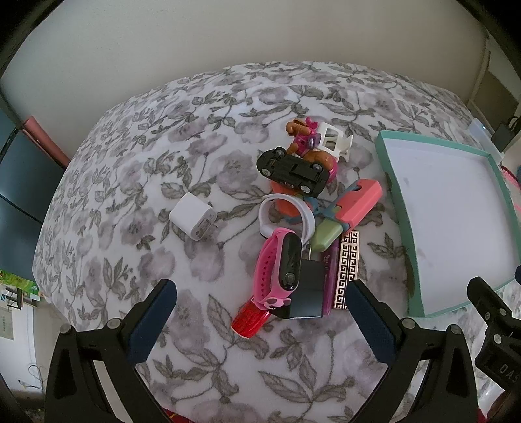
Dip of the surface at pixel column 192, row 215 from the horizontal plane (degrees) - 3 degrees
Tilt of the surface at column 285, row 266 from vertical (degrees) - 67 degrees
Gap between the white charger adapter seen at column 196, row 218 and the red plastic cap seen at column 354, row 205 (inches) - 5.1 inches
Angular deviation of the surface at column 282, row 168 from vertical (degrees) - 88 degrees
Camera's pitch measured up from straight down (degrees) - 28 degrees
